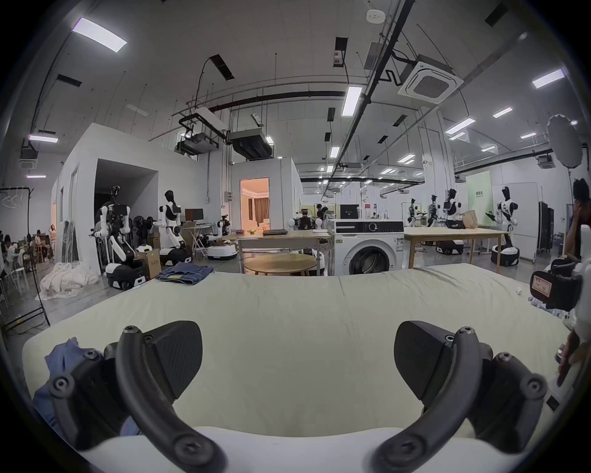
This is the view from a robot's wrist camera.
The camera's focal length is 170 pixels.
As the crow flies, the surface at (447, 255) to the surface at (421, 105) is 5.63 m.
From the lens, the surface at (381, 169) is about 7.47 m away.
From where the picture was taken, the surface at (447, 255) is about 3.08 m away.
In the real scene, the surface at (156, 315) and the surface at (341, 195) are separated by 8.02 m, point to point.
The distance from the camera to the surface at (213, 116) is 3.19 m.
Between the surface at (410, 305) and the surface at (421, 105), the one more in the foreground is the surface at (410, 305).
The estimated distance from the surface at (381, 169) to the surface at (213, 116) is 7.47 m.
Comparing how far the surface at (156, 315) and the surface at (341, 195) are from the camera, the nearer is the surface at (156, 315).
